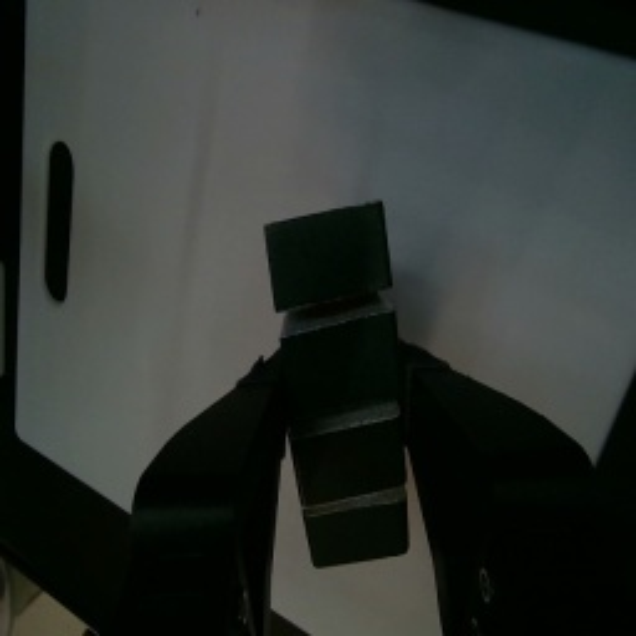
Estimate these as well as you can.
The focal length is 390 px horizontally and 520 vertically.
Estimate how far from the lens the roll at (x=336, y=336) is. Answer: 114 millimeters
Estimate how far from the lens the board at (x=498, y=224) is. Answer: 177 millimeters
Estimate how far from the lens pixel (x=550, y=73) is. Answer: 163 millimeters
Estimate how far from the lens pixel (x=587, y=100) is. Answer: 160 millimeters
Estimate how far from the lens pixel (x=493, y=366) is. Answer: 187 millimeters
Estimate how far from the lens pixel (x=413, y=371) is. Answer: 114 millimeters
